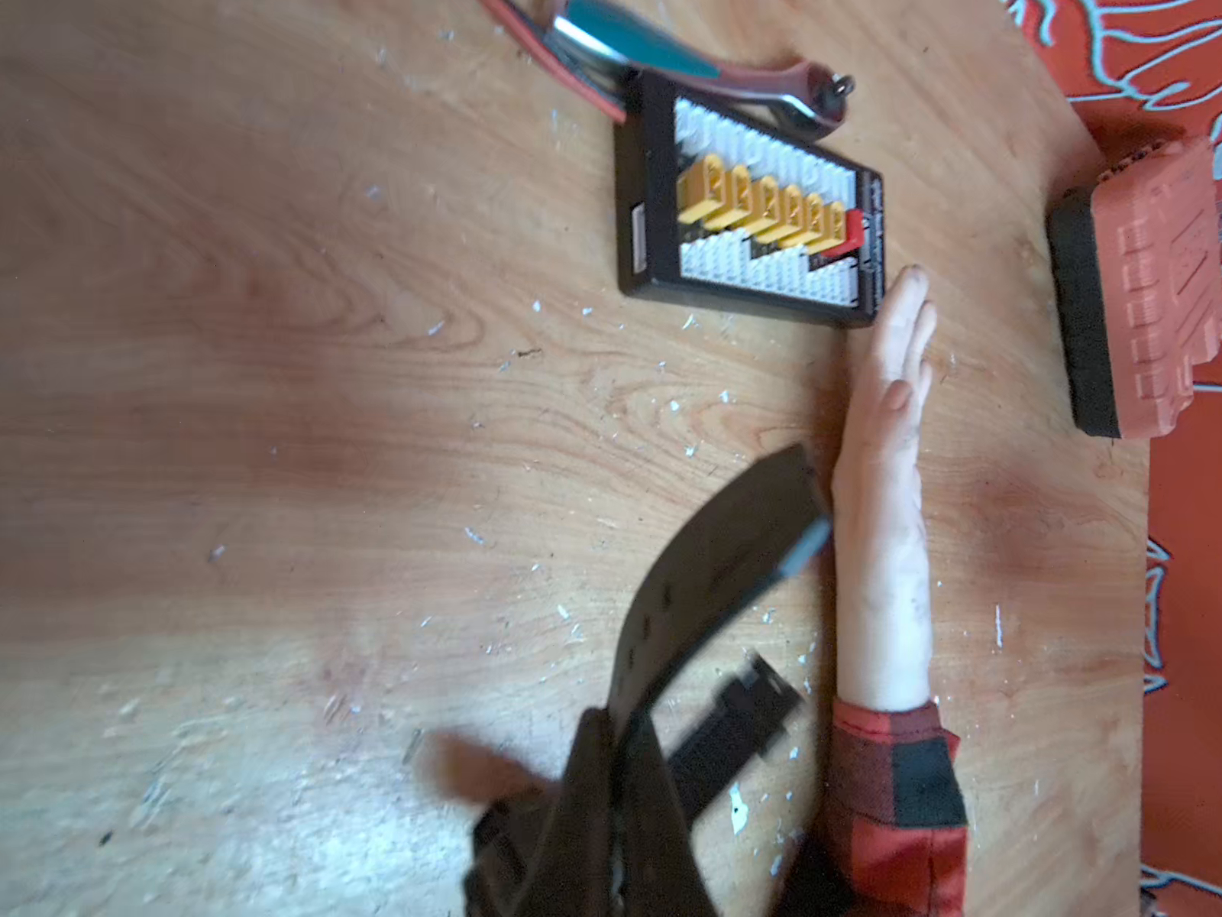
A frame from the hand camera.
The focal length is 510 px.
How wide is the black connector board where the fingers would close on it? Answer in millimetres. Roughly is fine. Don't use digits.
seventy-one millimetres
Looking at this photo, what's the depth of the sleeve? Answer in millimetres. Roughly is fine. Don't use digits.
two hundred fifteen millimetres
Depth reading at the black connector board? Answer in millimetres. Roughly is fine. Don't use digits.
one hundred seventy-seven millimetres
